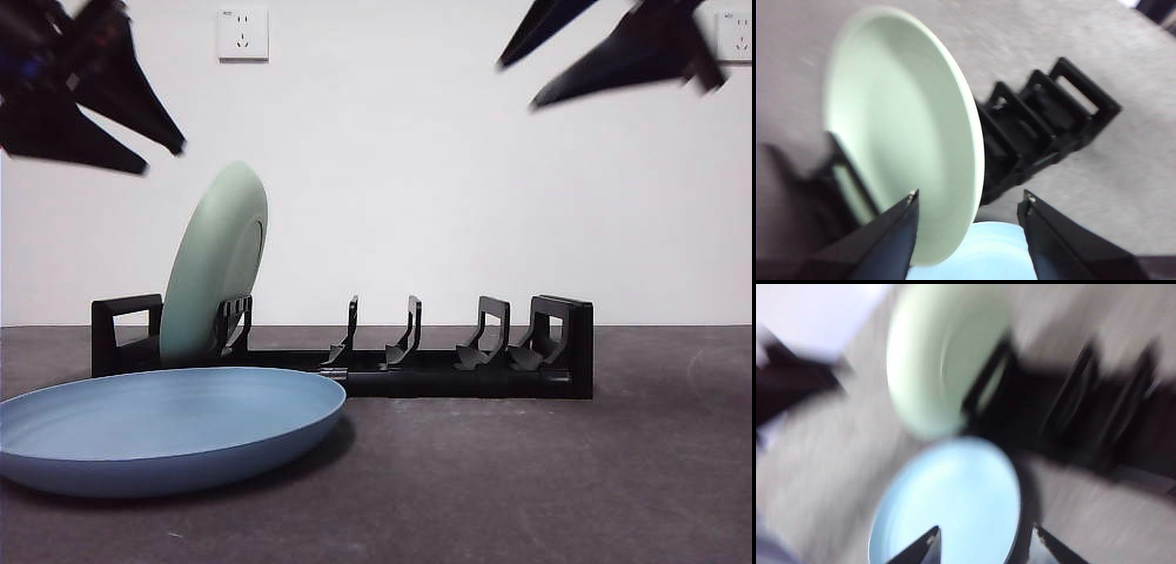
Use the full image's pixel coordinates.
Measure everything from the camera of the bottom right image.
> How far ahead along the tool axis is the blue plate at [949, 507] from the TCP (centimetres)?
~26.9 cm.
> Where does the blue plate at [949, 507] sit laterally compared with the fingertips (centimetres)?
4.5 cm left.
